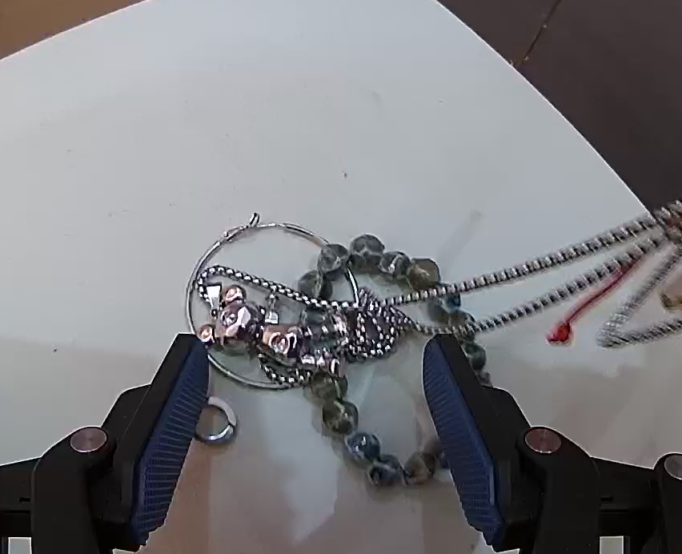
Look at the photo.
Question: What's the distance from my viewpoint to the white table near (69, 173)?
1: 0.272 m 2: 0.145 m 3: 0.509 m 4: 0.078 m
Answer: 2

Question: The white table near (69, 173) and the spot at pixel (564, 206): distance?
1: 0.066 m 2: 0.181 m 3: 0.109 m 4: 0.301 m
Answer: 2

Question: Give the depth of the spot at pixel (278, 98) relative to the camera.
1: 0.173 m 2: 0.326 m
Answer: 1

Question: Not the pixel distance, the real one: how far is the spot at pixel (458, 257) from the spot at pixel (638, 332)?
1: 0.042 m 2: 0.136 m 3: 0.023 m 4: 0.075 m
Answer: 4

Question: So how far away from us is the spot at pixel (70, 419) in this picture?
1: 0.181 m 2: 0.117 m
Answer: 2

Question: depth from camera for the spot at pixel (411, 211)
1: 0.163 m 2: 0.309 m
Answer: 1

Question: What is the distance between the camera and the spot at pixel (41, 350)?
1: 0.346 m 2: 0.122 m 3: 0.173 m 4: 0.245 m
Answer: 2

